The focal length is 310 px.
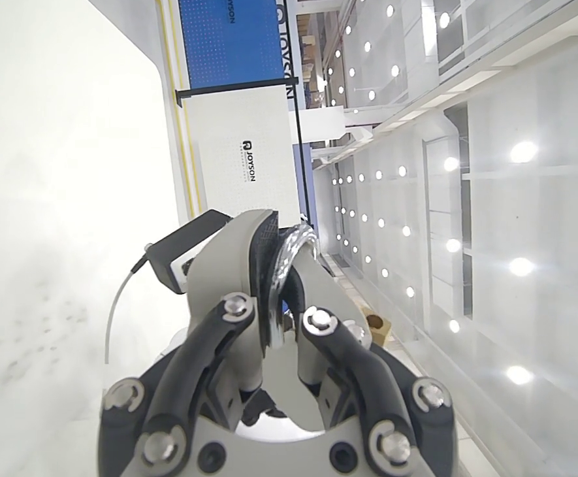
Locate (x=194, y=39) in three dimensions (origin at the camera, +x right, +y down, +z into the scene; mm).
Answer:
(-862, -1810, 2786)

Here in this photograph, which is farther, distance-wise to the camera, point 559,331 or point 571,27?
point 559,331

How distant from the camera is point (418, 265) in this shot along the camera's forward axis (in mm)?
8749

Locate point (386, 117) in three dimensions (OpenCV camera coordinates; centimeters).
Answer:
(268.2, -329.7, 854.1)

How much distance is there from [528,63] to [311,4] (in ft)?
19.47

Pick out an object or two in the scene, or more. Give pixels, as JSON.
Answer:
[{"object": "shackle", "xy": [298, 240]}]

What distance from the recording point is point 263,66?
2.86 metres

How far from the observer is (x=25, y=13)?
9.80 inches

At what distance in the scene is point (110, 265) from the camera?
368 millimetres

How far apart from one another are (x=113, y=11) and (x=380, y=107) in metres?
7.81

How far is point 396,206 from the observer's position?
30.158 feet

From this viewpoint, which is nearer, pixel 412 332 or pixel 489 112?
pixel 489 112

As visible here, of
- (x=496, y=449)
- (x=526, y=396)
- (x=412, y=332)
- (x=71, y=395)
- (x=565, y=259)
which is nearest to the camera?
(x=71, y=395)

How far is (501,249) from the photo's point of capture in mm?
6892

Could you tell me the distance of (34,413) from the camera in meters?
0.23

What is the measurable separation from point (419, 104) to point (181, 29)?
641.7 cm

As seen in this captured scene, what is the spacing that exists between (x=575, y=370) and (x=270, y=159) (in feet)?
23.16

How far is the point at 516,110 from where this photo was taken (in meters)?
6.42
